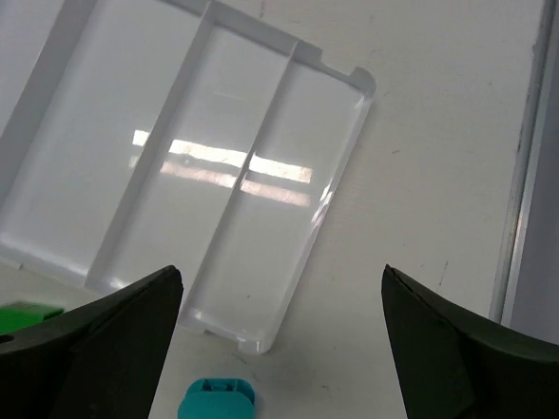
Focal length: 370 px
Toward the small dark green single-stud brick @ column 16, row 315, the tray @ column 179, row 133 must move in the image in this vertical direction: down.
Carrying the tray @ column 179, row 133 to the small dark green single-stud brick @ column 16, row 315 means a horizontal move to the left in the frame.
